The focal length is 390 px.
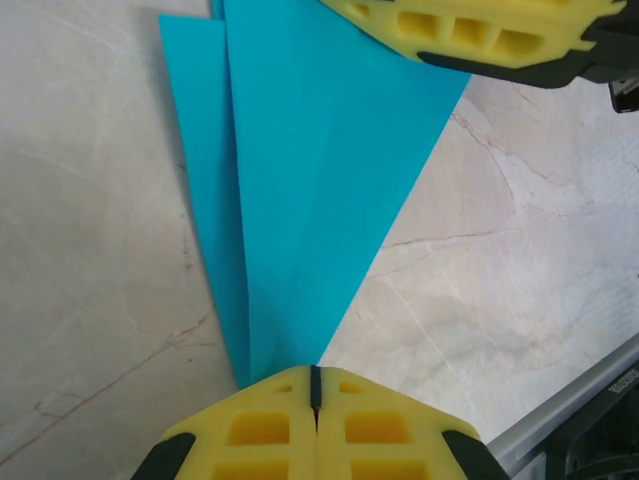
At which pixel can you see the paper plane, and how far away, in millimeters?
[310,170], 95 millimeters

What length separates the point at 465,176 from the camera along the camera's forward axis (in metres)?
0.14

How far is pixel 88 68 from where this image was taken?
0.232 ft

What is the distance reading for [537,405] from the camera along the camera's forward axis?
0.19m

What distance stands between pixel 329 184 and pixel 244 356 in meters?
0.05

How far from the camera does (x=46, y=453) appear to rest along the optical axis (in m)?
0.07

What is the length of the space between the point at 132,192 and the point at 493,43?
8.8 cm

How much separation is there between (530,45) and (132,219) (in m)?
0.10

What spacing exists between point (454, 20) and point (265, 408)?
0.09 m

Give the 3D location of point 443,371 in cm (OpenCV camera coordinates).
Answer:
(4.8, 4.8, 14.4)

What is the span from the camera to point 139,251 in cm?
7.9

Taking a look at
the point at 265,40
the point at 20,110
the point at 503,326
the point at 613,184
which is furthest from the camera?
the point at 613,184

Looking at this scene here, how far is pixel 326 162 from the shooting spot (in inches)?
3.88

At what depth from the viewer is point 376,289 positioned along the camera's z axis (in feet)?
0.39

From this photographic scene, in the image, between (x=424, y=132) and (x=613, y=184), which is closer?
(x=424, y=132)

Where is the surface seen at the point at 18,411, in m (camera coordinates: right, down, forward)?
(-0.053, 0.030, 0.069)

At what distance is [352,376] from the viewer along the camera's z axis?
0.270 feet

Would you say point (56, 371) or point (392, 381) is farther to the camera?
point (392, 381)
